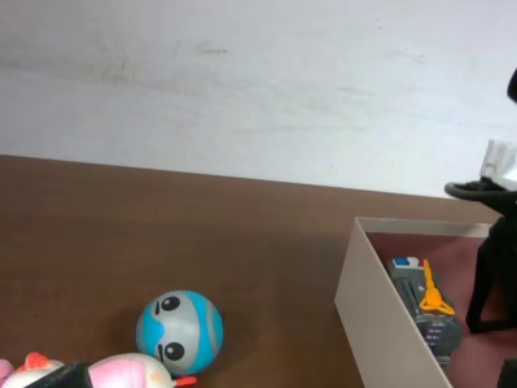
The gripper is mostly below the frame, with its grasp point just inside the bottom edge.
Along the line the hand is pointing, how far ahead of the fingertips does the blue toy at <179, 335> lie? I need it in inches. 5.6 inches along the approach axis.
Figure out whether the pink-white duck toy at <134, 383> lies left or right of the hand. I'd say left.
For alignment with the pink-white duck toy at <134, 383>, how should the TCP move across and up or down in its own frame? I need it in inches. The gripper should go 3.6 inches left and 4.2 inches down.
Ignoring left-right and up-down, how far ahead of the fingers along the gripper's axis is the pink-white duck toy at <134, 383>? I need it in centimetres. Around 10.2 centimetres forward.
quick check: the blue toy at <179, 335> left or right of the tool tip I'm going with left.
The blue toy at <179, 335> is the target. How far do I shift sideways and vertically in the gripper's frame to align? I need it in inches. The sideways and vertical offset from the gripper's axis to the blue toy at <179, 335> is 3.0 inches left and 4.2 inches down.
